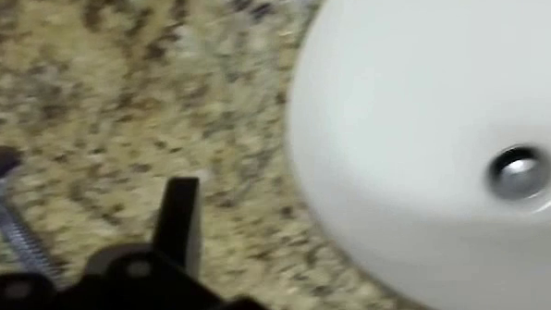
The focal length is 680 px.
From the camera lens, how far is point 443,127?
15.71 inches

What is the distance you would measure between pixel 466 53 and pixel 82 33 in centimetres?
20.8

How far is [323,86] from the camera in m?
0.379

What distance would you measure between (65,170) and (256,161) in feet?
0.370

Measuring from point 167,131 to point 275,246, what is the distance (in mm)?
105

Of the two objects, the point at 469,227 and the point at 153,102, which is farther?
the point at 469,227

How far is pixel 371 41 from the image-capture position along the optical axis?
368 millimetres

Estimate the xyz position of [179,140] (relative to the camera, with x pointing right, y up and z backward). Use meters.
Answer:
(-0.055, 0.009, -0.390)

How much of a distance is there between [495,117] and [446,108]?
3.0 centimetres

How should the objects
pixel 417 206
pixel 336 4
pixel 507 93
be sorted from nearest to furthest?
pixel 336 4, pixel 507 93, pixel 417 206

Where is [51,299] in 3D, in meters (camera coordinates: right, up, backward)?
(-0.036, -0.023, -0.108)

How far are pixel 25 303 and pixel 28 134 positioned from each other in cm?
30.2

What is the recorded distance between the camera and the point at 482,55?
1.232 feet

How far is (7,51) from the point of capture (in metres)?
0.358

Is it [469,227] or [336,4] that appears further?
[469,227]

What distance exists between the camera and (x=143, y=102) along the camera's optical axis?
0.376 meters

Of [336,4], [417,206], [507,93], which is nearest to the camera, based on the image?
[336,4]

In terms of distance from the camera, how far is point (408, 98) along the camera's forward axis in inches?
15.29

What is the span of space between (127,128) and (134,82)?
3.0 cm

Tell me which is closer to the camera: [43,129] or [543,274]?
[43,129]

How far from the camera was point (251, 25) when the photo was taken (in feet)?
1.167

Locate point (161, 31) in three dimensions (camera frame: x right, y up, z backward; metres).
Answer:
(-0.060, 0.065, -0.355)

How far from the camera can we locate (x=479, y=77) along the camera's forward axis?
1.256 feet
